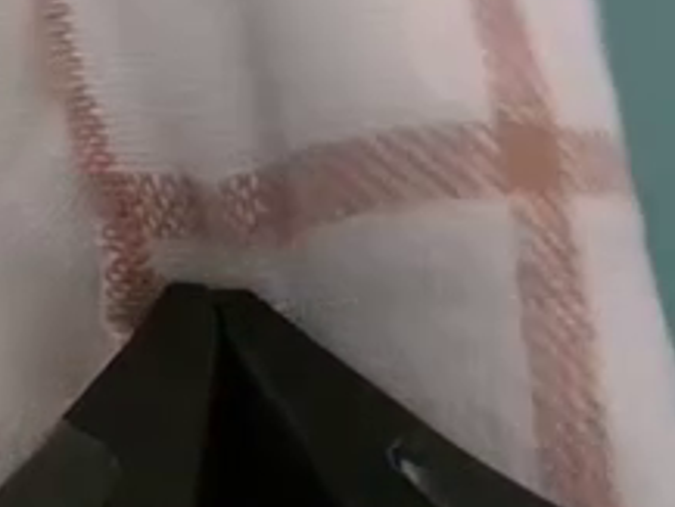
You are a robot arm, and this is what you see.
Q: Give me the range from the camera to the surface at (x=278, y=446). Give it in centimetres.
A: approx. 8.0 centimetres
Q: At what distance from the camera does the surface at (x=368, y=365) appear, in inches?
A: approx. 3.9 inches
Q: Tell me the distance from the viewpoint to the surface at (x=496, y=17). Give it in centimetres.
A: approx. 10.0 centimetres
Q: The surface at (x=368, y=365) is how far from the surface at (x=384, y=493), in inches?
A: approx. 1.2 inches
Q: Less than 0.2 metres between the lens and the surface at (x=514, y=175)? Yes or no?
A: yes
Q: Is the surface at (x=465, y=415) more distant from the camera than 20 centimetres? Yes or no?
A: no
